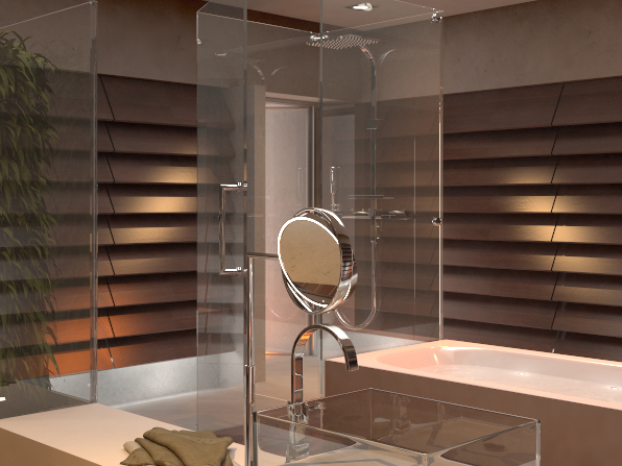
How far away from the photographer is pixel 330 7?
4.18 meters

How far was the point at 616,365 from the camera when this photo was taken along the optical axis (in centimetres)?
409

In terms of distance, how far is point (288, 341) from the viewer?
5.28m

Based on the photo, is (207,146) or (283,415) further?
(207,146)

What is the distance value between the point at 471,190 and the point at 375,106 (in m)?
2.35

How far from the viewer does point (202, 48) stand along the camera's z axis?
4641 mm

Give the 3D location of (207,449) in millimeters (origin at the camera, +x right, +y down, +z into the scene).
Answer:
(-241, 501, 2150)

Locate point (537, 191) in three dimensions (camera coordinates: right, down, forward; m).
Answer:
(1.51, -0.28, 6.22)

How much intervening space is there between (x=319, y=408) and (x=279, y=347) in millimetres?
3376

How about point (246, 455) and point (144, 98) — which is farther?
point (144, 98)

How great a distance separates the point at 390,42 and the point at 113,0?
2.05 metres

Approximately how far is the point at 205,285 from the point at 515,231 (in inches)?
99.9

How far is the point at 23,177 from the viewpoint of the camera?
2565 mm

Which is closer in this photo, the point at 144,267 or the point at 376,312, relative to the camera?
the point at 376,312

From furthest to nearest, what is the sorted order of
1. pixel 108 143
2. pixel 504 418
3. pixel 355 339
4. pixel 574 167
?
pixel 574 167
pixel 108 143
pixel 355 339
pixel 504 418

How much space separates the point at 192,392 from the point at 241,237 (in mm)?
2519

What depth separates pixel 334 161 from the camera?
166 inches

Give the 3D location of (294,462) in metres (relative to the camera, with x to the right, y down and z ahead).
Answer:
(-0.03, 0.41, 1.67)

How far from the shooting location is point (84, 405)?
2.73 metres

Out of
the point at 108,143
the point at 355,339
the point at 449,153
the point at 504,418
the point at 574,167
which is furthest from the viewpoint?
the point at 449,153

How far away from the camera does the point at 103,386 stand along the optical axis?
580 centimetres

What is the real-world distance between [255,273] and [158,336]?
120 cm

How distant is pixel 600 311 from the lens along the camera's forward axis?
593 cm
